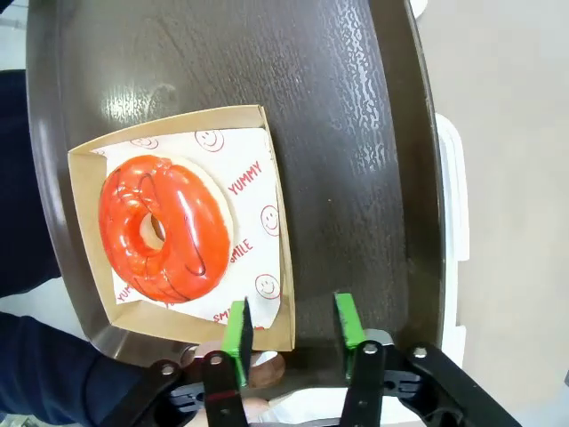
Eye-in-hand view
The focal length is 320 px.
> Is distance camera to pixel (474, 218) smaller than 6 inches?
no
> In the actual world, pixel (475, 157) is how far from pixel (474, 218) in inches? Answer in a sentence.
They're about 3.0 inches apart.
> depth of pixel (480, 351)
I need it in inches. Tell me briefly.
Maybe 15.5 inches.
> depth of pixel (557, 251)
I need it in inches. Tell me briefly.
About 13.1 inches from the camera.
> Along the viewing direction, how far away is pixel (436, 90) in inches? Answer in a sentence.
I'd say 12.9 inches.
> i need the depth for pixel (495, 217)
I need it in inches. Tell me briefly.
13.7 inches, roughly.
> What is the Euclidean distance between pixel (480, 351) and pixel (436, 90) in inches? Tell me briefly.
Somewhere around 14.8 inches.
